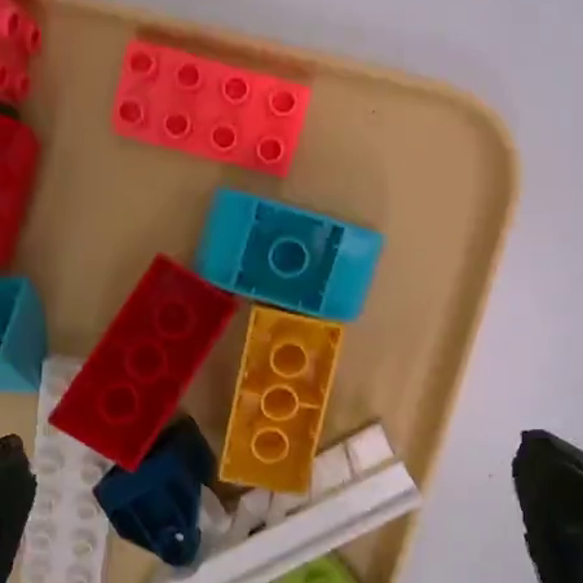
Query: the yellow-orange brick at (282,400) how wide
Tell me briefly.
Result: About 3.2 cm.
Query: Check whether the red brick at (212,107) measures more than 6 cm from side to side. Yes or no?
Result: No.
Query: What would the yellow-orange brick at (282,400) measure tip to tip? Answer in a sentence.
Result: My estimate is 6.3 cm.
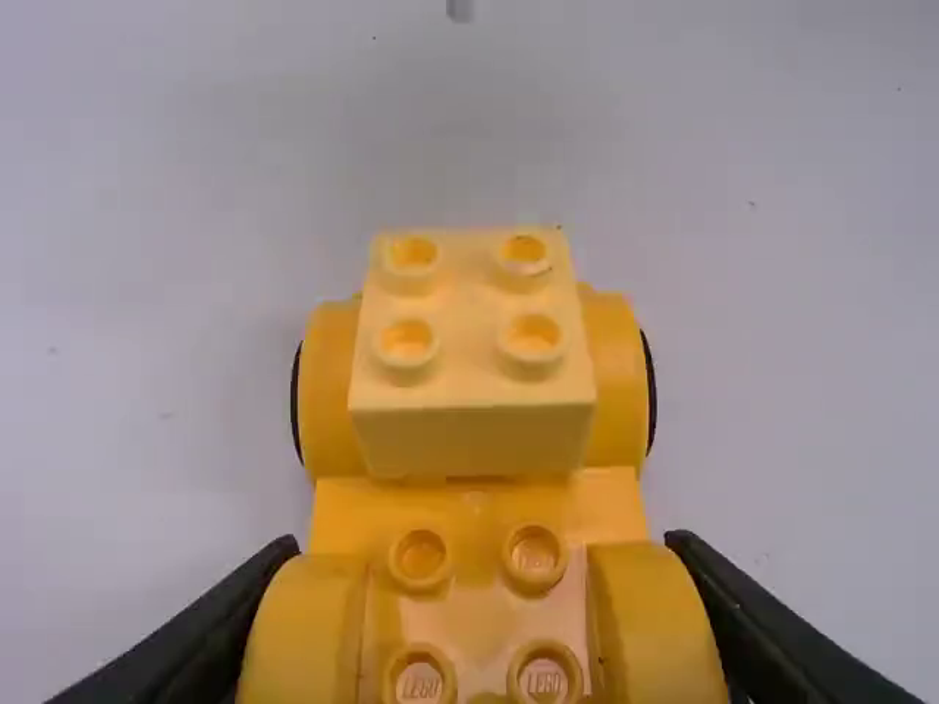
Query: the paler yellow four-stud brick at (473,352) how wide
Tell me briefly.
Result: About 3.2 cm.
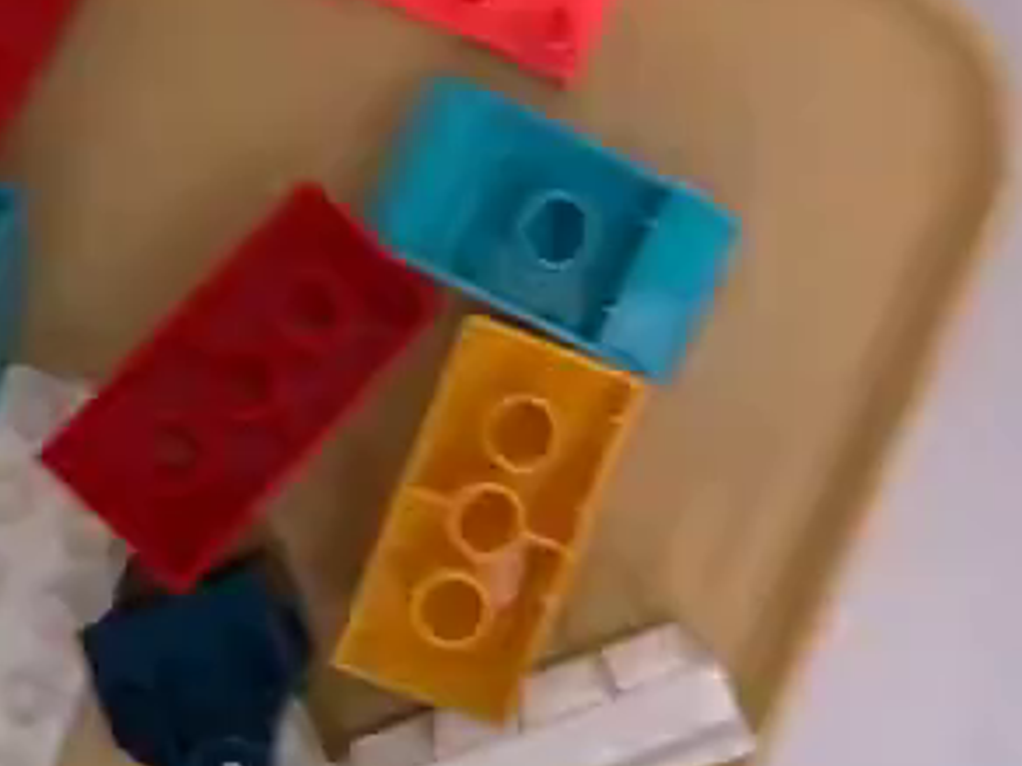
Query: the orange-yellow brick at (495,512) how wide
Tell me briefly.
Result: About 3.3 cm.
